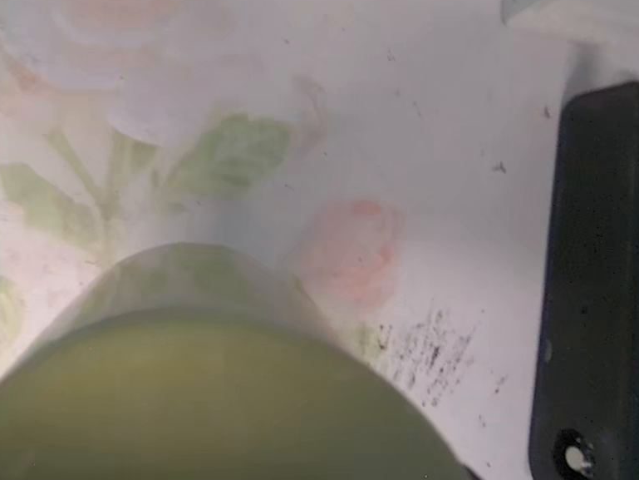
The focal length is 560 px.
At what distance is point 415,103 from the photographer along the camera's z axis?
260 mm

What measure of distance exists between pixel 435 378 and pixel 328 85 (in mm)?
123

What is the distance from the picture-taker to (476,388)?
0.269m

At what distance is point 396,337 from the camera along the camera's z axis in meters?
0.257

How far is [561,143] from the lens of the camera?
0.910 feet

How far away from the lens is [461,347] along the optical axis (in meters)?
0.267

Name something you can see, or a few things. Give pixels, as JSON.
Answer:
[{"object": "yellow-green tea canister", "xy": [181, 457]}]

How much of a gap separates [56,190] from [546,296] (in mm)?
209

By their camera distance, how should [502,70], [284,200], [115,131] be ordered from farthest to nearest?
[502,70] → [284,200] → [115,131]

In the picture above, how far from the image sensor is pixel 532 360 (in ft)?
0.909

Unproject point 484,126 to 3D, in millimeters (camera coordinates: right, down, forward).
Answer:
(69, -48, 270)

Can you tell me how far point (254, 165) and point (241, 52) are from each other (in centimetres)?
4.6

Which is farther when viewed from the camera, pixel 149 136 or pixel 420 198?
pixel 420 198

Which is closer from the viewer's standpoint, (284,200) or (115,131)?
(115,131)

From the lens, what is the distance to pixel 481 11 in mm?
270

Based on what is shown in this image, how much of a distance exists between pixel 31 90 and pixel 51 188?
39 mm

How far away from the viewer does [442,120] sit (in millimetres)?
264

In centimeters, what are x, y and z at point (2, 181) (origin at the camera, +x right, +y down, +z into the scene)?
(-12.6, -2.1, 20.1)
